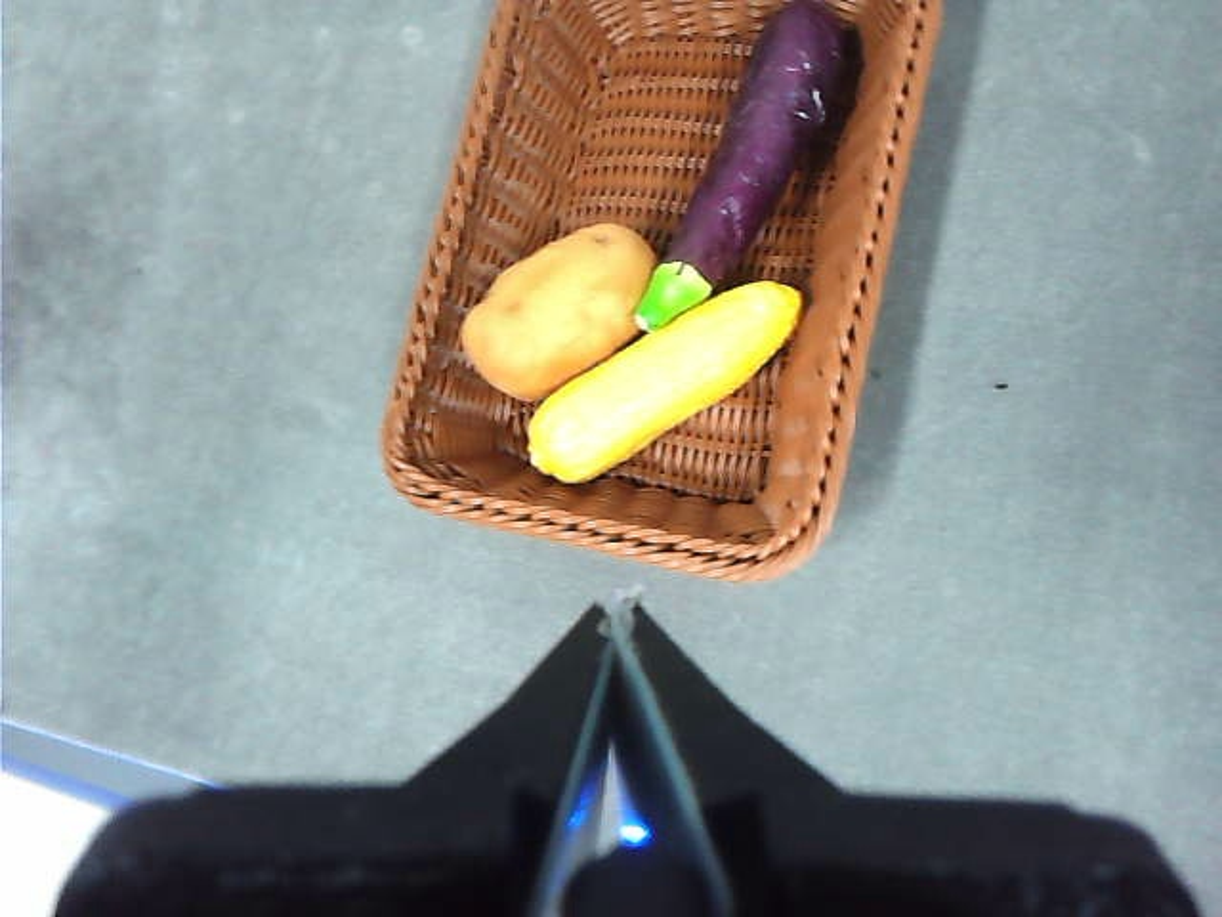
Which piece, right or left, would the eggplant located at (762, 136) land in if the picture were sliced top to bottom at a point between the potato located at (558, 308) and the eggplant located at (762, 136)?
Right.
If the arm on the image's left takes whichever of the two is further left, which does it take, the eggplant located at (762, 136) or the potato located at (558, 308)?
The potato.
